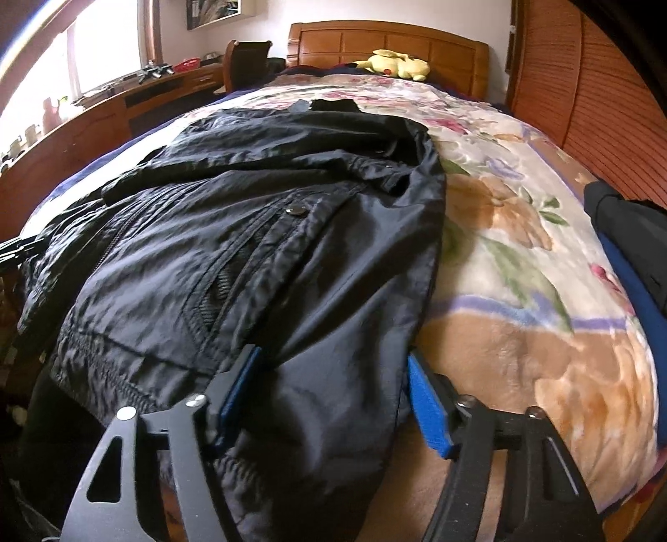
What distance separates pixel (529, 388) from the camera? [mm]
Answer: Depth: 112 millimeters.
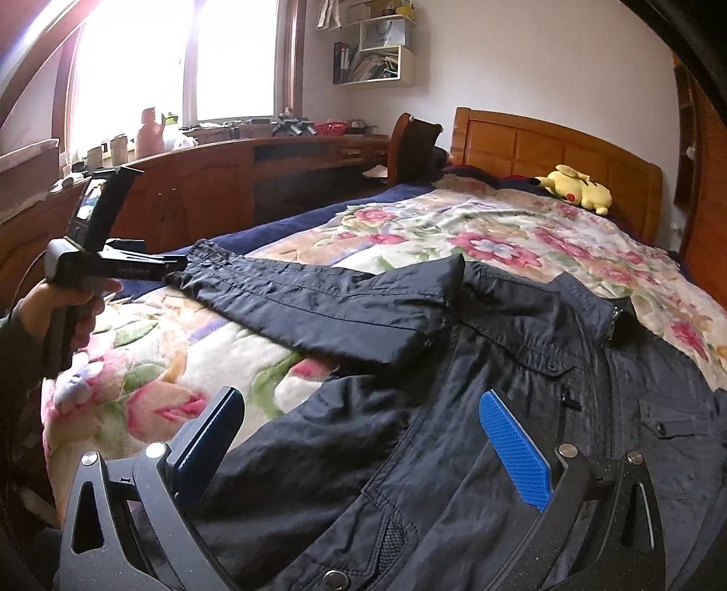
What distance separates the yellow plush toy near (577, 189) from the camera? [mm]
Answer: Depth: 1020 millimeters.
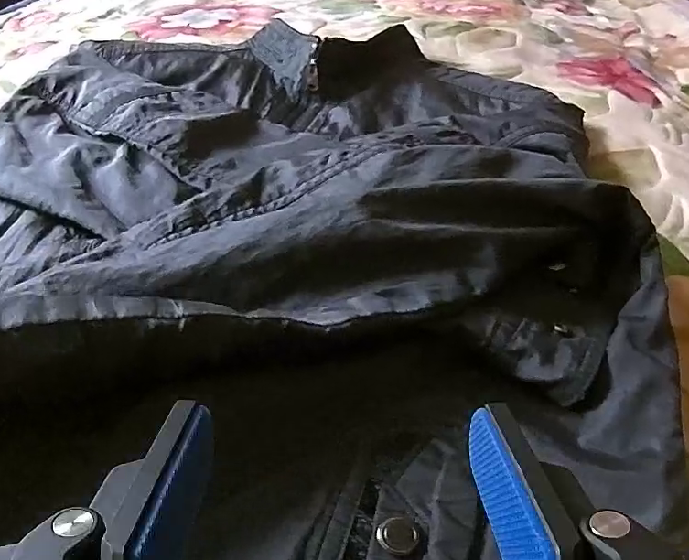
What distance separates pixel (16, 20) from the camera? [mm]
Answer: Depth: 754 millimeters.
